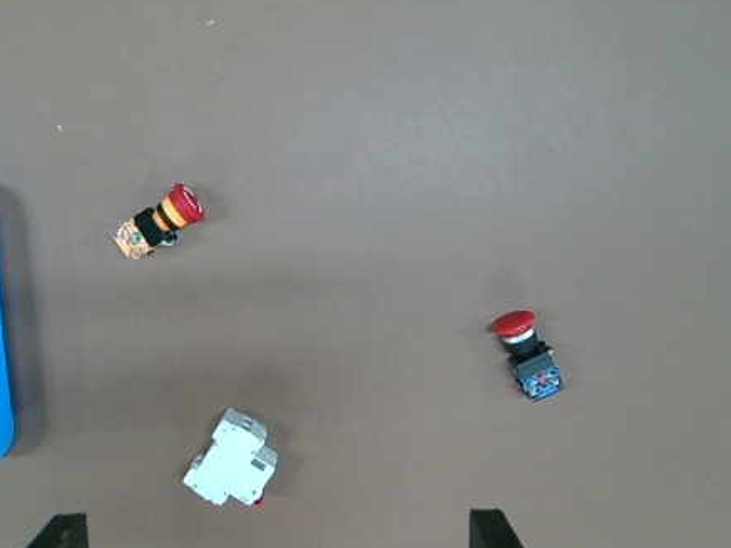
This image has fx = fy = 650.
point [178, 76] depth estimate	57.4 cm
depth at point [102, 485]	61.6 cm
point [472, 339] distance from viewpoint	61.5 cm
